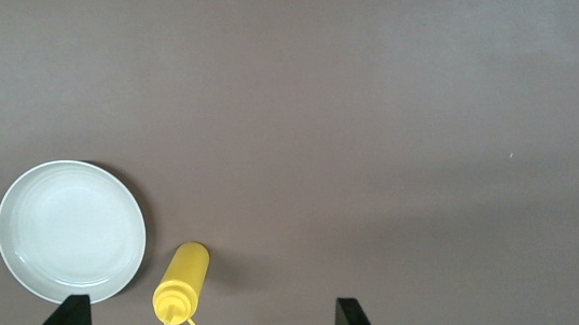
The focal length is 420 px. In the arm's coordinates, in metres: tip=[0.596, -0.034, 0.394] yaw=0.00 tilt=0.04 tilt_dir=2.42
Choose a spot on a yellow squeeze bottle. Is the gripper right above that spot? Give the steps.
Yellow squeeze bottle: at (178, 293)
Where the gripper would land: (242, 174)
Gap right in the picture ≈ -0.064 m
Gap up in the picture ≈ -0.105 m
Picture right, in the arm's axes = (cos(yaw), sin(yaw)) = (cos(0.00), sin(0.00)) = (1.000, 0.000)
Picture up, in the arm's axes = (-sin(yaw), cos(yaw)) = (0.000, 1.000)
Move = gap right * picture right + gap up * picture up = -0.064 * (1.000, 0.000) + (-0.105) * (0.000, 1.000) = (-0.064, -0.105) m
Target = tip + move = (0.596, -0.034) + (-0.064, -0.105) = (0.532, -0.139) m
Distance to move = sqrt((-0.064)^2 + (-0.105)^2) = 0.123 m
Lined up (within 0.02 m)? 0.123 >= 0.02, so no
